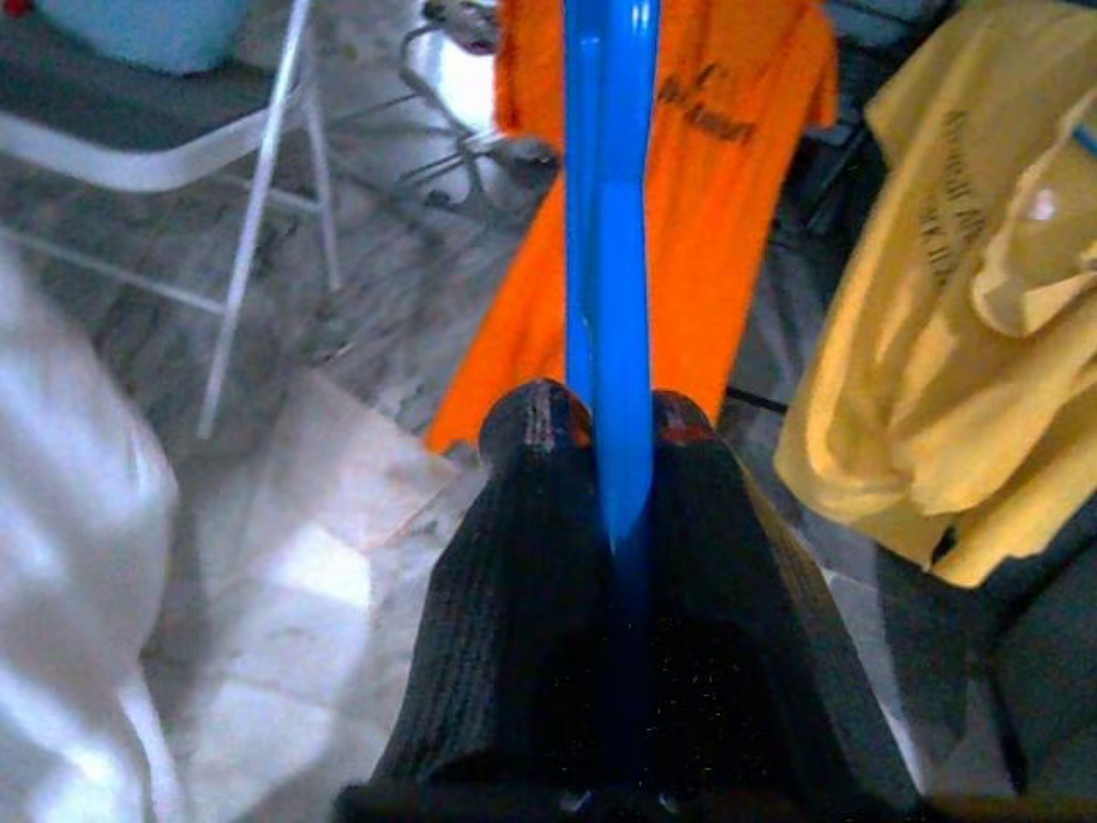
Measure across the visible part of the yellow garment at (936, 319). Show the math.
True span ≈ 57.8 cm
Opposite edges: (936, 33), (936, 573)
Span in the image = 573 − 33 = 540 px
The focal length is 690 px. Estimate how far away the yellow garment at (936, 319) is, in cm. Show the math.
Distance = focal length × true span ÷ span in the image = 690 × 57.8 ÷ 540 = 73.9 cm
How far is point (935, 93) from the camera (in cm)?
71.9
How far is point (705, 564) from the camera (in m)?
0.062
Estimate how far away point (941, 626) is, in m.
0.976
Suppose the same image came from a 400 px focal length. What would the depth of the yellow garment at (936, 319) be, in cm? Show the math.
Distance = focal length × true span ÷ span in the image = 400 × 57.8 ÷ 540 = 42.8 cm
